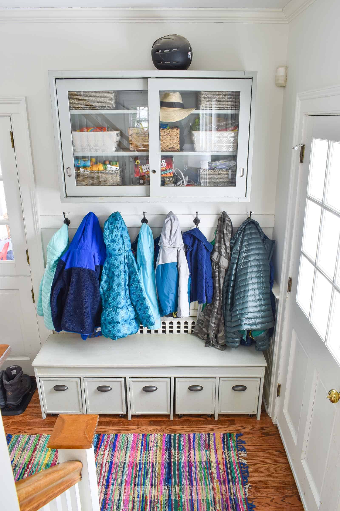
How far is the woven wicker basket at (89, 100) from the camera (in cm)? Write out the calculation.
Endpoints: (68, 100), (115, 100)
Physical size ~ 26.8 cm
Size in the image = 115 - 68 = 47 px
Focal length ~ 390 px
Distance from the camera = focal length * physical size / size in the image = 390 * 26.8 / 47 = 222.4 cm
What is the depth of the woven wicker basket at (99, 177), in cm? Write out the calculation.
Endpoints: (75, 178), (122, 177)
Physical size ~ 28.1 cm
Size in the image = sqrt((122 - 75)**2 + (178 - 177)**2) = 47 px
Distance from the camera = focal length * physical size / size in the image = 390 * 28.1 / 47 = 233.2 cm
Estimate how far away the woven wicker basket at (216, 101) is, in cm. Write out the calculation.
Endpoints: (197, 100), (239, 100)
Physical size ~ 23.9 cm
Size in the image = 239 - 197 = 42 px
Distance from the camera = focal length * physical size / size in the image = 390 * 23.9 / 42 = 221.9 cm
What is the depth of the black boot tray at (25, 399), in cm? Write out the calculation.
Endpoints: (35, 380), (2, 415)
Physical size ~ 34.0 cm
Size in the image = sqrt((35 - 2)**2 + (415 - 380)**2) = 48 px
Distance from the camera = focal length * physical size / size in the image = 390 * 34.0 / 48 = 276.2 cm
